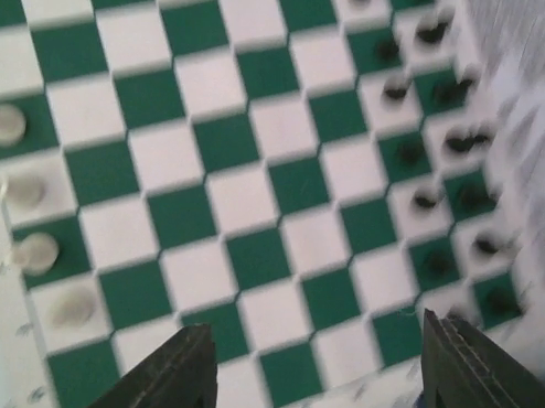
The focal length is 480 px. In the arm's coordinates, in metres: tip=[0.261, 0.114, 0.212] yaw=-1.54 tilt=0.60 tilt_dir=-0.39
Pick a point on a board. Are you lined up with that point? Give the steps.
Board: pixel (267, 206)
Where the gripper would land, going straight down: (245, 269)
Offset right in the image ≈ 0.013 m
Offset up in the image ≈ 0.038 m
Image right, in the arm's axes = (cos(yaw), sin(yaw)) = (cos(-1.54), sin(-1.54)) = (0.031, -1.000)
Image up, in the arm's axes = (-sin(yaw), cos(yaw)) = (1.000, 0.031)
Move = offset right × image right + offset up × image up = 0.013 × (0.031, -1.000) + 0.038 × (1.000, 0.031) = (0.038, -0.012) m
New position = tip + move = (0.261, 0.114) + (0.038, -0.012) = (0.299, 0.102) m
Distance to move = √(0.038² + (-0.012)²) = 0.040 m
Lined up (within 0.02 m)? 0.040 ≥ 0.02, so no
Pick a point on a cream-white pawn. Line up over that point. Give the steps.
Cream-white pawn: pixel (33, 253)
Where the gripper would land, going straight down: (245, 269)
Offset right in the image ≈ -0.117 m
Offset up in the image ≈ 0.012 m
Image right, in the arm's axes = (cos(yaw), sin(yaw)) = (cos(-1.54), sin(-1.54)) = (0.031, -1.000)
Image up, in the arm's axes = (-sin(yaw), cos(yaw)) = (1.000, 0.031)
Move = offset right × image right + offset up × image up = -0.117 × (0.031, -1.000) + 0.012 × (1.000, 0.031) = (0.008, 0.117) m
New position = tip + move = (0.261, 0.114) + (0.008, 0.117) = (0.269, 0.231) m
Distance to move = √(0.008² + 0.117²) = 0.117 m
Lined up to begin with (within 0.02 m)? 0.117 ≥ 0.02, so no
